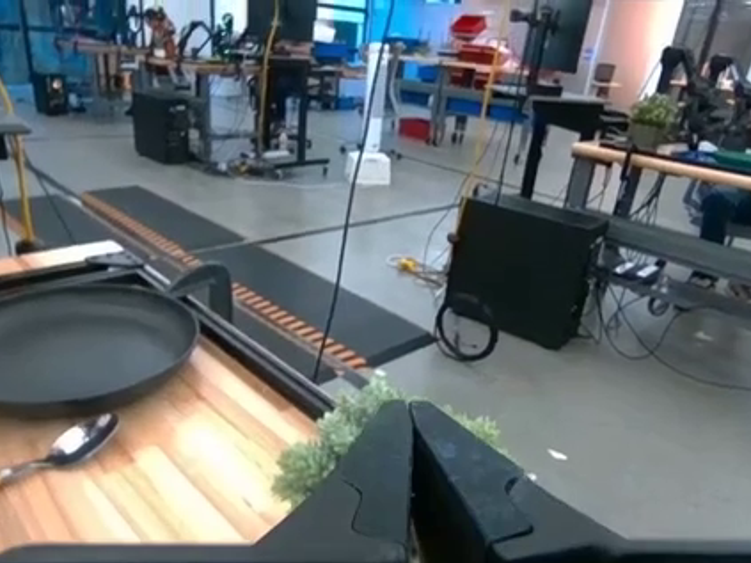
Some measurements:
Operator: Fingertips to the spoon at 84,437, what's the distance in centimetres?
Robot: Roughly 44.7 centimeters.
